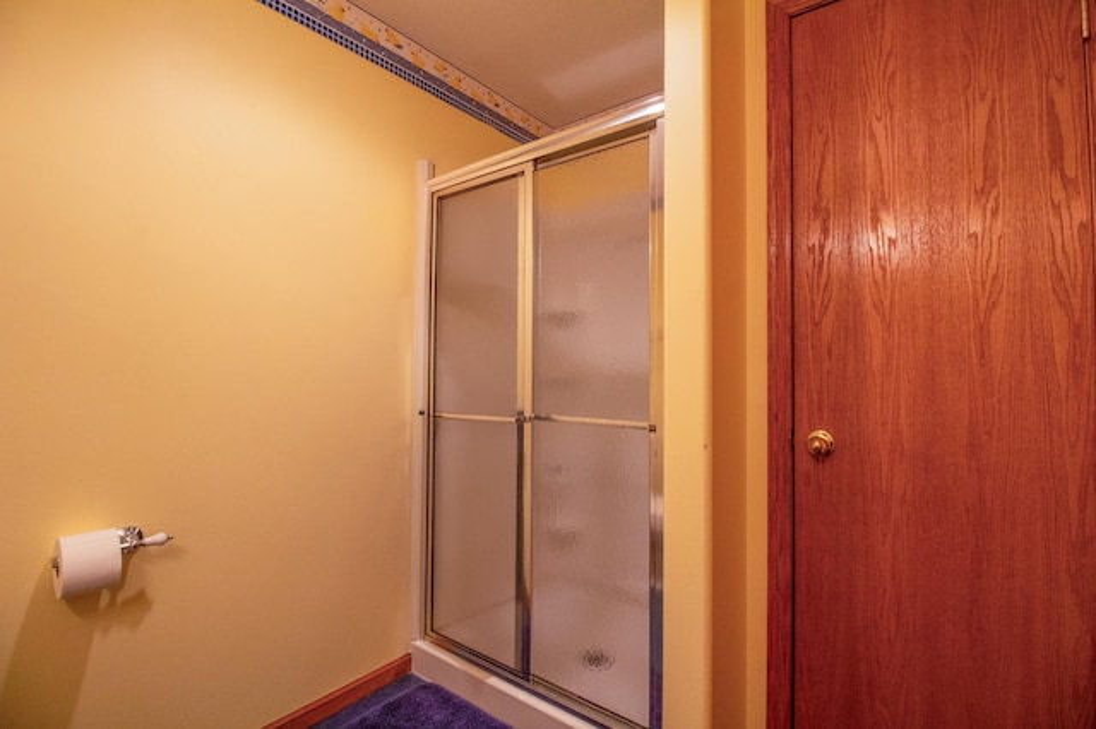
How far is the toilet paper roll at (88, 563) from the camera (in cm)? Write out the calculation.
Edges: (90, 531), (89, 593)
Actual size ≈ 15.2 cm
Apparent size = √((90 - 89)² + (593 - 531)²) = 62 px
Focal length ≈ 490 px
Distance from the camera = focal length × actual size / apparent size = 490 × 15.2 / 62 = 120.1 cm
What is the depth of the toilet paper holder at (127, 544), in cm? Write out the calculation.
Edges: (51, 566), (172, 536)
Actual size ≈ 34.2 cm
Apparent size = √((172 - 51)² + (566 - 536)²) = 125 px
Distance from the camera = focal length × actual size / apparent size = 490 × 34.2 / 125 = 134.1 cm
